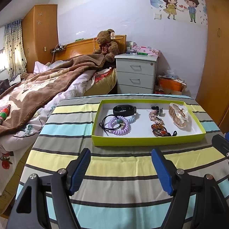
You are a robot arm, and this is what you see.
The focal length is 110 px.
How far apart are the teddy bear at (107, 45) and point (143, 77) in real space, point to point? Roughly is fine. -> 56 centimeters
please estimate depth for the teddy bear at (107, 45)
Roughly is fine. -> 105 centimeters
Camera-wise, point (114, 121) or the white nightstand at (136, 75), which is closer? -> Point (114, 121)
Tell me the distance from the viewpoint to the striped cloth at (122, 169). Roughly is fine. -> 18 centimeters
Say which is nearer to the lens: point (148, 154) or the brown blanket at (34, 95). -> Point (148, 154)
